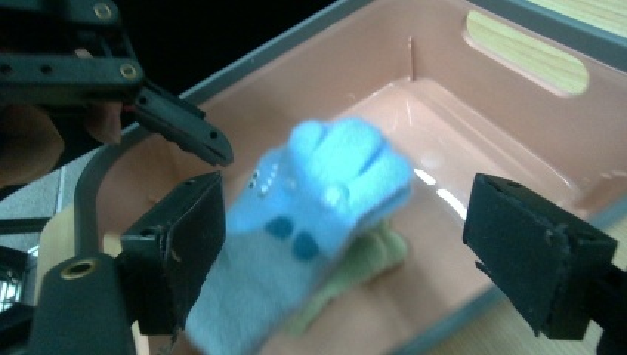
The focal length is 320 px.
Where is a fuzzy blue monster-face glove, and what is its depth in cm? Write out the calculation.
Position in the image: (330, 184)
Edge pixels: (186, 327), (379, 133)
Size in pixels = √((379 − 186)² + (327 − 133)²) = 274 px
Real size ≈ 12.3 cm
Distance = focal length × real size ÷ size in pixels = 320 × 12.3 ÷ 274 = 14.4 cm
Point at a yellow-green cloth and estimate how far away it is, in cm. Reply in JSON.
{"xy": [377, 249], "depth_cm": 16.9}
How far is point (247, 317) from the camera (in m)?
0.134
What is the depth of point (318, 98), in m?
0.257
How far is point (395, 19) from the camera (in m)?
0.237
